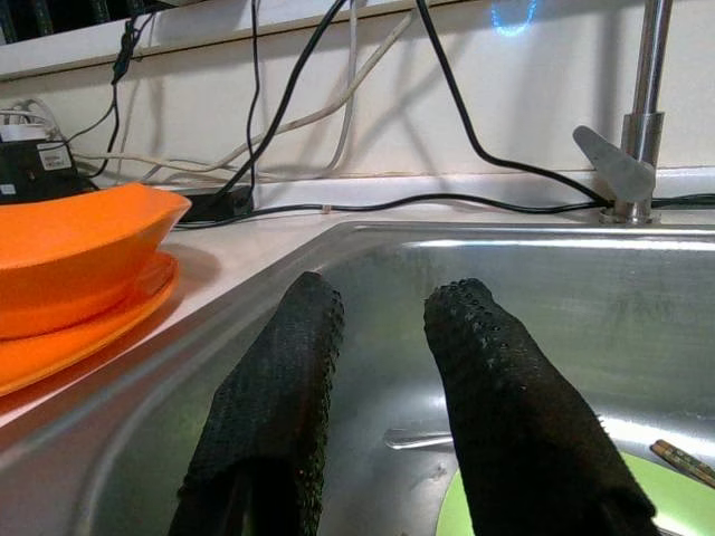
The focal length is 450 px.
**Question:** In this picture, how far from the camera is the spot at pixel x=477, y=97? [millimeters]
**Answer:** 449mm

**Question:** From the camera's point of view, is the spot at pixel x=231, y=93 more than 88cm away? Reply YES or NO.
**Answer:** NO

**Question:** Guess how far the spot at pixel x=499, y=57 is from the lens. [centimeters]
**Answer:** 43.0cm

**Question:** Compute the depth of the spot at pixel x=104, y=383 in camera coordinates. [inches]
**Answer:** 8.1in

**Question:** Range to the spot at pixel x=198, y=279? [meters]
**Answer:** 0.348m

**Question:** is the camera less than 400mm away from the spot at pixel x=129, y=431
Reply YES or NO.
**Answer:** YES

